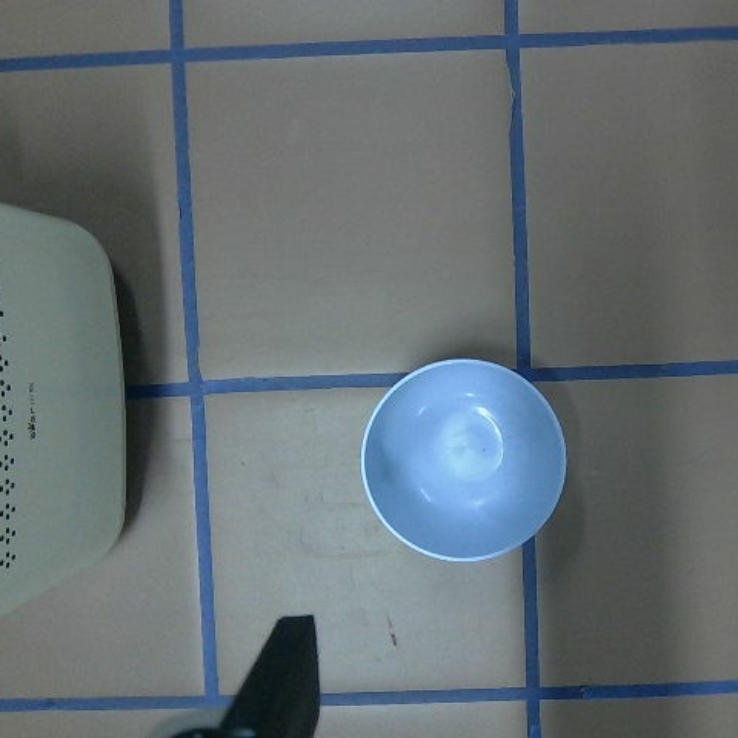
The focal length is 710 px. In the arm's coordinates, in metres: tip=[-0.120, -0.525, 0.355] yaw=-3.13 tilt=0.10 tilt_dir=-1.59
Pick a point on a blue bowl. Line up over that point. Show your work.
Blue bowl: pixel (462, 449)
Going straight down, the gripper lands at: (495, 442)
Error right in the picture ≈ -0.024 m
Error up in the picture ≈ -0.005 m
Picture right, in the arm's axes = (cos(yaw), sin(yaw)) = (cos(-3.13), sin(-3.13)) = (-1.000, -0.012)
Picture up, in the arm's axes = (-sin(yaw), cos(yaw)) = (0.012, -1.000)
Move = error right × picture right + error up × picture up = -0.024 × (-1.000, -0.012) + (-0.005) × (0.012, -1.000) = (0.024, 0.005) m
New position = tip + move = (-0.120, -0.525) + (0.024, 0.005) = (-0.096, -0.520) m
Distance to move = √(0.024² + 0.005²) = 0.025 m
Lined up before the move (within 0.02 m)? 0.025 ≥ 0.02, so no
